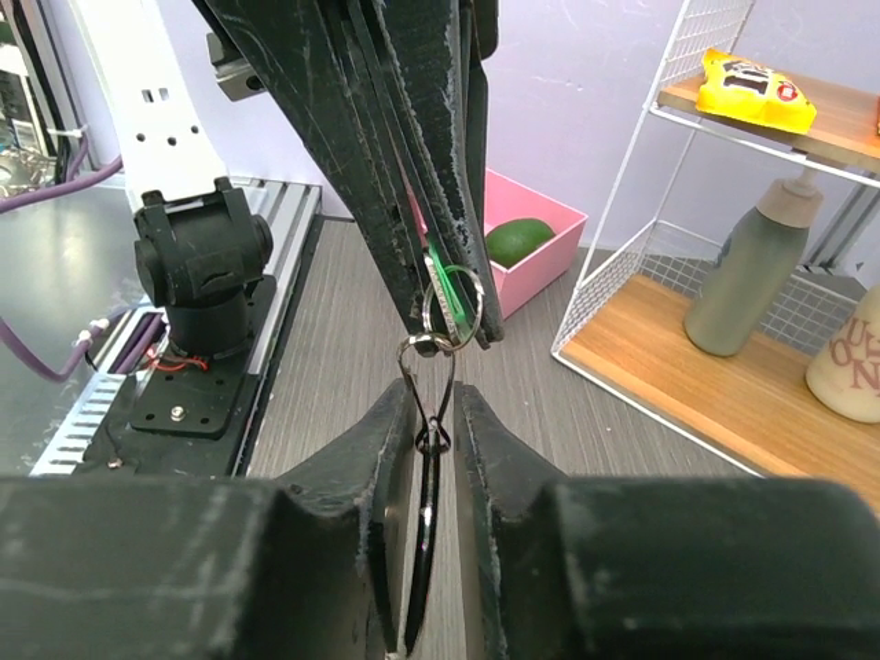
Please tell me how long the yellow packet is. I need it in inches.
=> It measures roughly 2.4 inches.
